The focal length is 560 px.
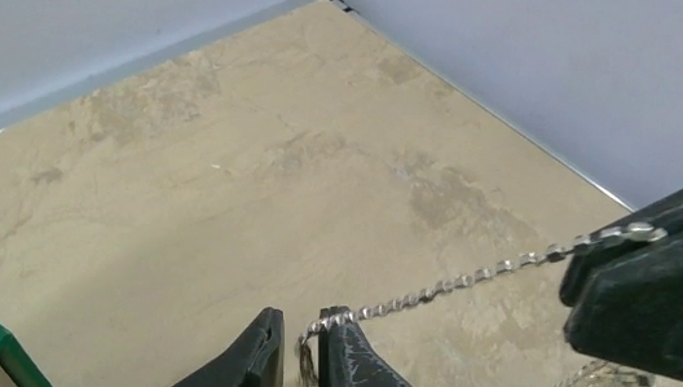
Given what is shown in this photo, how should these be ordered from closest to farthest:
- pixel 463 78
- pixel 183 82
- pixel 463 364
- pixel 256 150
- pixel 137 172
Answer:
pixel 463 364 < pixel 137 172 < pixel 256 150 < pixel 183 82 < pixel 463 78

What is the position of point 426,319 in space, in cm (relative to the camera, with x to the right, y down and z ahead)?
(6.6, 9.9, 43.2)

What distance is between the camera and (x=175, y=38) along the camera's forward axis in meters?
0.61

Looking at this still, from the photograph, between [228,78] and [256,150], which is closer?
[256,150]

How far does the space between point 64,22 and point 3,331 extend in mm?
438

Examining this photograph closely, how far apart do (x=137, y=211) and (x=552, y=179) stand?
40.0 cm

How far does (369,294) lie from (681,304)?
371 mm

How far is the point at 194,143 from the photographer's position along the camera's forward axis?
19.94 inches

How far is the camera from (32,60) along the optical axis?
505 mm

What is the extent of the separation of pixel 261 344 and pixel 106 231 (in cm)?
35.9

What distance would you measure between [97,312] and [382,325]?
0.678 feet

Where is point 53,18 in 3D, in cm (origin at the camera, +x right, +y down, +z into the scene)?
(-25.6, -15.4, 49.8)

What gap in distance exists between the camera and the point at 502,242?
50.0 cm

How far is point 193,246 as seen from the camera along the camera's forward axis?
43.5cm

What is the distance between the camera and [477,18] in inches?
25.45

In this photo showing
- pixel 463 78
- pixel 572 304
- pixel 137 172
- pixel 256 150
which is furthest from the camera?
pixel 463 78

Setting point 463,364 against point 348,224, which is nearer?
point 463,364

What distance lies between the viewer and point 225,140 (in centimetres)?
51.5

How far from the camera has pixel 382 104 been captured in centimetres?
59.3

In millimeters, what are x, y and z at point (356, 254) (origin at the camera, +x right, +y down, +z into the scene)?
(12, 51, 460)

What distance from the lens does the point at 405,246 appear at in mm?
476

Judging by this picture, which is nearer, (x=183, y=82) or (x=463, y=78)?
(x=183, y=82)

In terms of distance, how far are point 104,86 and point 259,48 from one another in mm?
169
